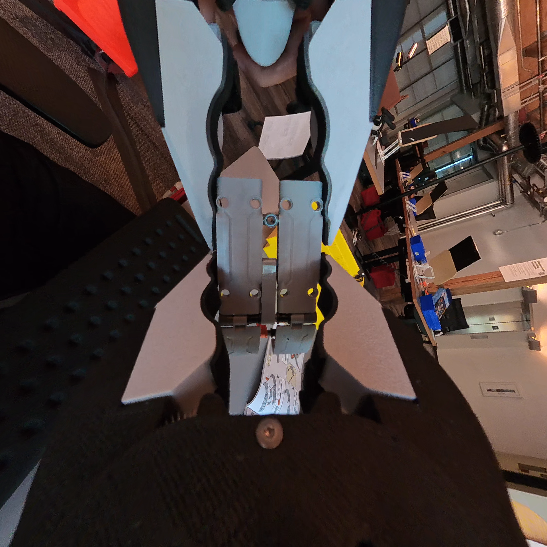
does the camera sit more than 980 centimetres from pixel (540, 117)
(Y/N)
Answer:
N
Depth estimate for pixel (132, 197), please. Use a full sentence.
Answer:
The z-distance from the camera to pixel (132, 197) is 101.3 centimetres.
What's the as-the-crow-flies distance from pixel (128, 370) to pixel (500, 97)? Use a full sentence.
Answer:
The straight-line distance between pixel (128, 370) and pixel (500, 97) is 758.8 centimetres.
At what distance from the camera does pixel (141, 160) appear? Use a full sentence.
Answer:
The camera sees pixel (141, 160) at a depth of 108.5 centimetres.
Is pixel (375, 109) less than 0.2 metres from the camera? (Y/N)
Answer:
Y
